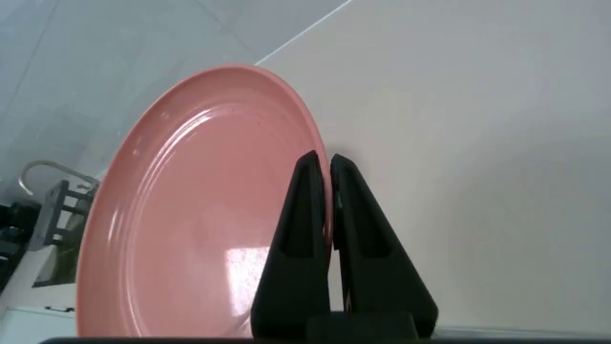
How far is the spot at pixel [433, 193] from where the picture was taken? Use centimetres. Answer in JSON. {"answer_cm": 30.9}
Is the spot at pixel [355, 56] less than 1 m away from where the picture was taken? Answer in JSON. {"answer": true}
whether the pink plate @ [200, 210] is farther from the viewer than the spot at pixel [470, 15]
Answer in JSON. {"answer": false}
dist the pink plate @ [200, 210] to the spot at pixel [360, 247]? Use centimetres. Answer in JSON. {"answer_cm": 10.5}
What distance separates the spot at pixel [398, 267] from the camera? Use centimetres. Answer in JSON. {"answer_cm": 7.6}
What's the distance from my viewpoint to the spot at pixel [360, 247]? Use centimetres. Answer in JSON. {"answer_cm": 8.4}
